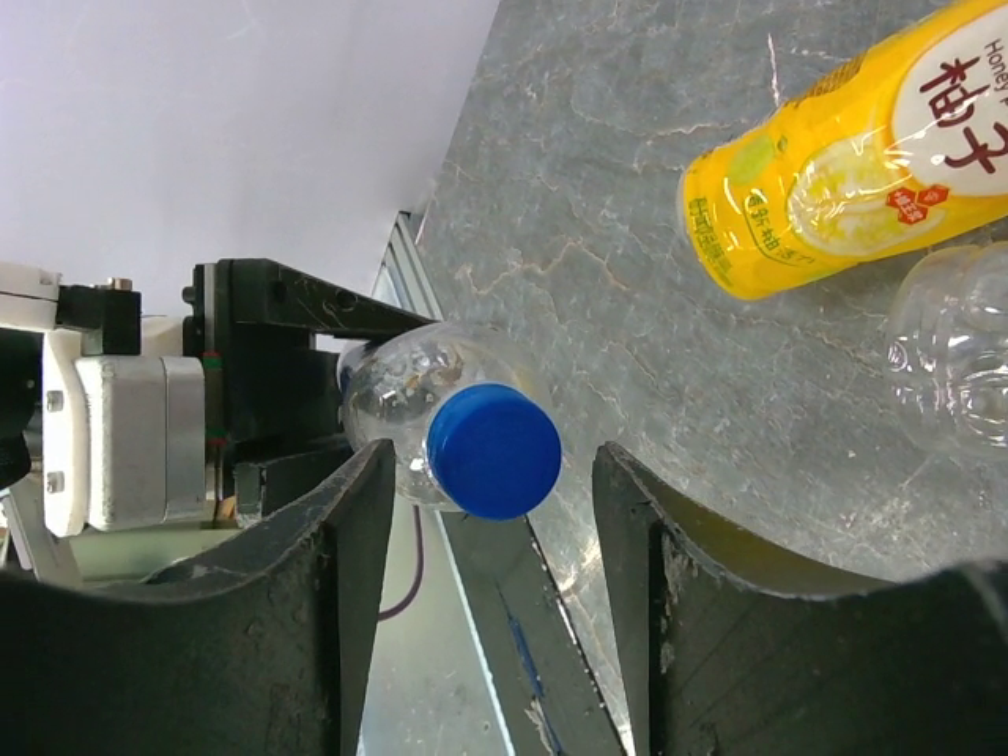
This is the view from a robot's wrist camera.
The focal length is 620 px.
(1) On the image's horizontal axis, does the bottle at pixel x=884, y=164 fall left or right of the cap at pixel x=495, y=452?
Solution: right
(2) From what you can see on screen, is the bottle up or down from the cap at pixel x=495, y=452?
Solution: up
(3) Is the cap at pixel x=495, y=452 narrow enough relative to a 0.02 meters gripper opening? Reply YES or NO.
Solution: NO
